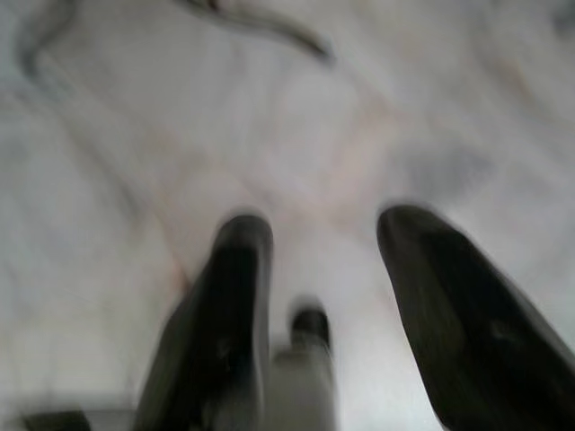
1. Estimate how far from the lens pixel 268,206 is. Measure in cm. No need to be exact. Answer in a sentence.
In this image, the depth of pixel 268,206 is roughly 65 cm.
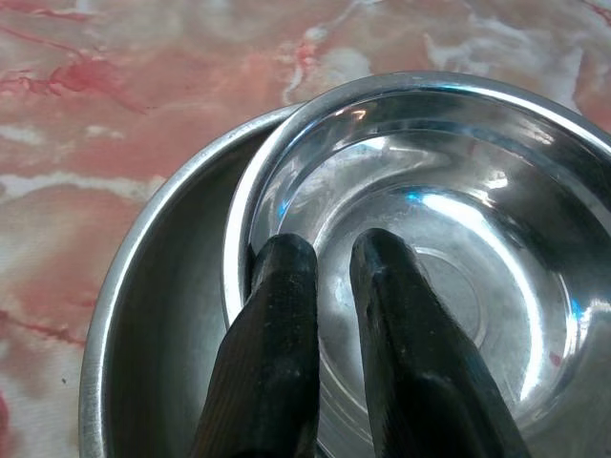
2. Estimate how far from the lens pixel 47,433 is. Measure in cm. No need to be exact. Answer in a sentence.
In this image, the depth of pixel 47,433 is roughly 12 cm.
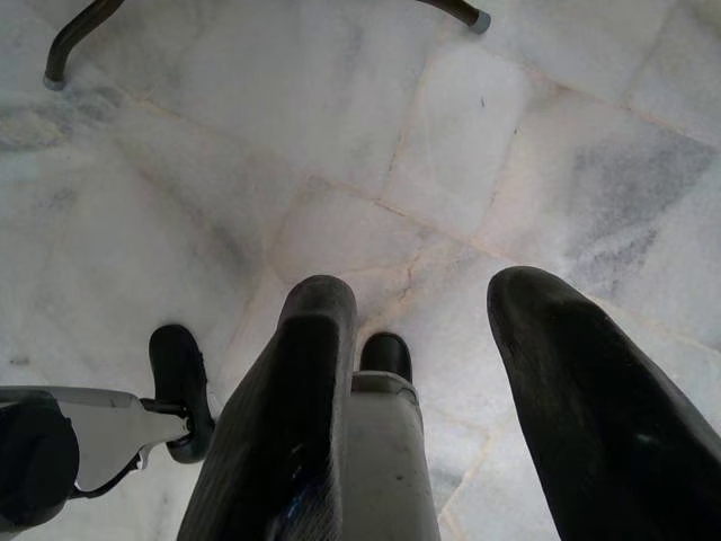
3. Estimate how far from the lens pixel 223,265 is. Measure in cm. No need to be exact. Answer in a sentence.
In this image, the depth of pixel 223,265 is roughly 65 cm.
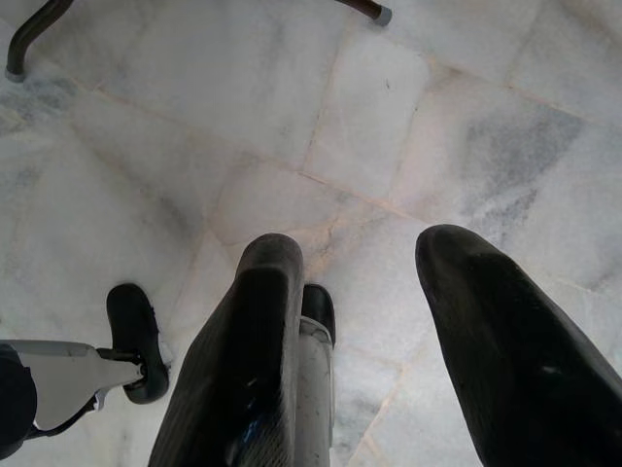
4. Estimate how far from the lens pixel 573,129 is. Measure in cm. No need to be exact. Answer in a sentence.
In this image, the depth of pixel 573,129 is roughly 62 cm.
